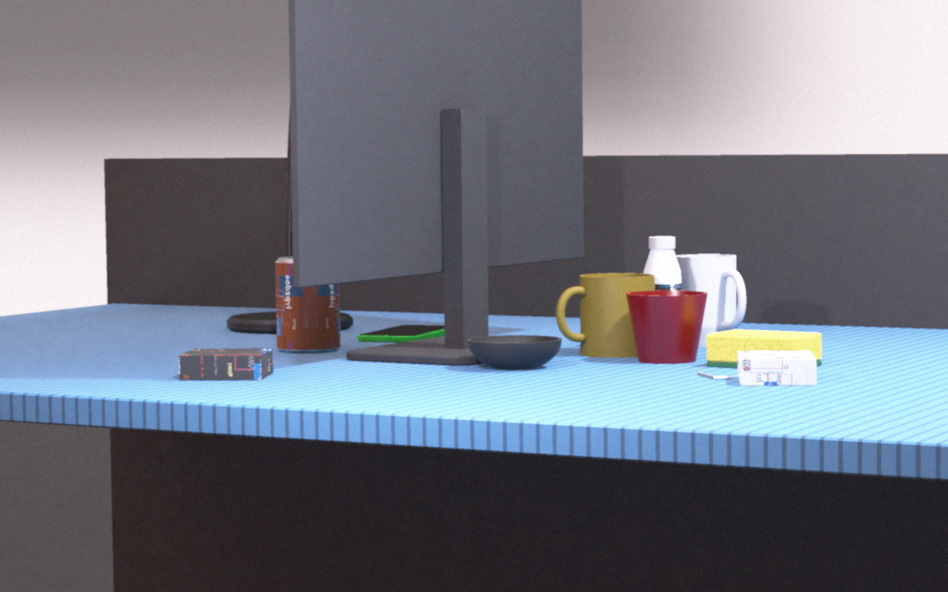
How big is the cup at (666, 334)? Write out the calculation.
Actual size: about 8.1 cm
Endpoints: (666, 290), (666, 363)
Apparent size = 363 - 290 = 73 px
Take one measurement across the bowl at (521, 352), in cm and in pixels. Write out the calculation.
Actual size: about 9.1 cm
Endpoints: (471, 352), (557, 352)
Apparent size = 557 - 471 = 86 px
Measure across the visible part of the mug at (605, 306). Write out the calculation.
Actual size: about 9.4 cm
Endpoints: (605, 273), (605, 357)
Apparent size = 357 - 273 = 84 px
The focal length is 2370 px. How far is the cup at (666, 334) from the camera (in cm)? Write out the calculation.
Distance from the camera = focal length * actual size / apparent size = 2370 * 8.1 / 73 = 263.0 cm
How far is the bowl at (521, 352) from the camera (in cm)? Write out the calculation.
Distance from the camera = focal length * actual size / apparent size = 2370 * 9.1 / 86 = 250.8 cm
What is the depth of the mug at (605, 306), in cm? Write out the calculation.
Distance from the camera = focal length * actual size / apparent size = 2370 * 9.4 / 84 = 265.2 cm
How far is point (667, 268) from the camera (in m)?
2.697
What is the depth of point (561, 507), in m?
3.245
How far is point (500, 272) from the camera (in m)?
3.267
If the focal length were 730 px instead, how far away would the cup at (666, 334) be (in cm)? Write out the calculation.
Distance from the camera = focal length * actual size / apparent size = 730 * 8.1 / 73 = 81.0 cm
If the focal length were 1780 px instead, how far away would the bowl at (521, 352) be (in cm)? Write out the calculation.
Distance from the camera = focal length * actual size / apparent size = 1780 * 9.1 / 86 = 188.3 cm
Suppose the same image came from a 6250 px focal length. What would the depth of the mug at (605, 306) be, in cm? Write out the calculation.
Distance from the camera = focal length * actual size / apparent size = 6250 * 9.4 / 84 = 699.4 cm
